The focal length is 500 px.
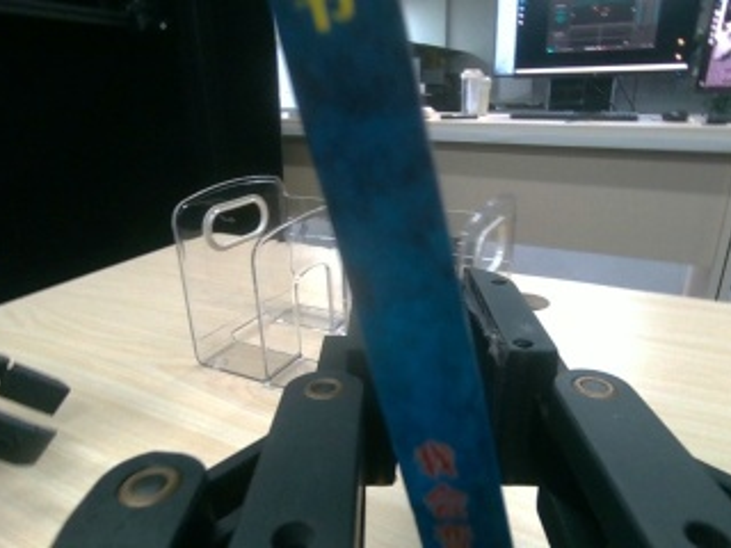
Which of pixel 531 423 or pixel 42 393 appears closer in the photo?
pixel 531 423

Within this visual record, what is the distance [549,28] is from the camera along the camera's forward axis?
178.9 centimetres

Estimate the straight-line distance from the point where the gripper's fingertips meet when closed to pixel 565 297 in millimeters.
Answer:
496

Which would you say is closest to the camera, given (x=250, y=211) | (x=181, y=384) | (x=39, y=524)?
(x=39, y=524)

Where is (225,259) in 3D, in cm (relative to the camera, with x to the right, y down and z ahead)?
(-12.1, -1.3, 43.5)

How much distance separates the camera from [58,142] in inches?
53.94

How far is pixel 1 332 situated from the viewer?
522 mm

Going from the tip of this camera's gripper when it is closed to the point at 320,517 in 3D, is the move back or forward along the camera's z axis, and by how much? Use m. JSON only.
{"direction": "back", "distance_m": 0.064}

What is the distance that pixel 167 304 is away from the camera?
0.58m

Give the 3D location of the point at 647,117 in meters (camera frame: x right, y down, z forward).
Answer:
(0.917, -0.508, 1.572)

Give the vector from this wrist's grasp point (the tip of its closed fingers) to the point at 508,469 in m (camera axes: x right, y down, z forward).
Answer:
(0.010, 0.024, -0.034)

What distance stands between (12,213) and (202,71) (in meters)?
0.69

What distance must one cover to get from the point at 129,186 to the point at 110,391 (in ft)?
4.41

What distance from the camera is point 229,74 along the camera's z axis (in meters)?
1.65

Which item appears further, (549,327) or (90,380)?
(549,327)

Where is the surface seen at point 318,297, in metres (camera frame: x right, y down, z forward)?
(-0.043, 0.022, 0.462)

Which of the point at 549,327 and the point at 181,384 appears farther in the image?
the point at 549,327

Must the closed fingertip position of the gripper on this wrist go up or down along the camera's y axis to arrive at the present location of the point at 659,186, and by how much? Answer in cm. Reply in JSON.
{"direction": "up", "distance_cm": 27.0}

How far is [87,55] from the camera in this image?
4.667ft

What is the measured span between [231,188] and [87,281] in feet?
1.08

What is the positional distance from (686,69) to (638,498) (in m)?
2.04

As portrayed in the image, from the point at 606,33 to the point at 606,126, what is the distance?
50.9cm

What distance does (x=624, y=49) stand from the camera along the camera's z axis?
67.22 inches

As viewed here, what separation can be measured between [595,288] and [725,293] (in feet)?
3.91

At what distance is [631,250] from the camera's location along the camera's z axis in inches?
60.70

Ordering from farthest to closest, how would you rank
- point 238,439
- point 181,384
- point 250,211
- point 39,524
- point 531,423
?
point 250,211, point 181,384, point 238,439, point 39,524, point 531,423

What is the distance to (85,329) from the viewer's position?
520mm
